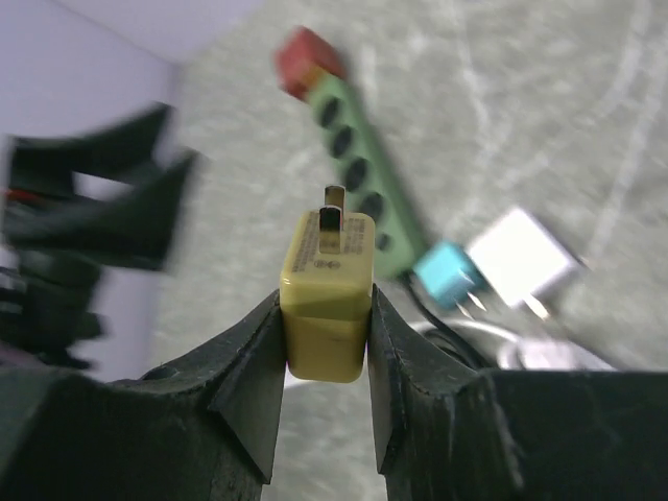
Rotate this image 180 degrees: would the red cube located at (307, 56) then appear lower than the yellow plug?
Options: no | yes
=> yes
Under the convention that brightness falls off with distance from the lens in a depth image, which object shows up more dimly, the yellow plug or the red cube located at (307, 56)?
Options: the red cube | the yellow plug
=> the red cube
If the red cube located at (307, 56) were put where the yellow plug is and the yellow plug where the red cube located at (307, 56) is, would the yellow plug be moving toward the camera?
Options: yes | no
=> no
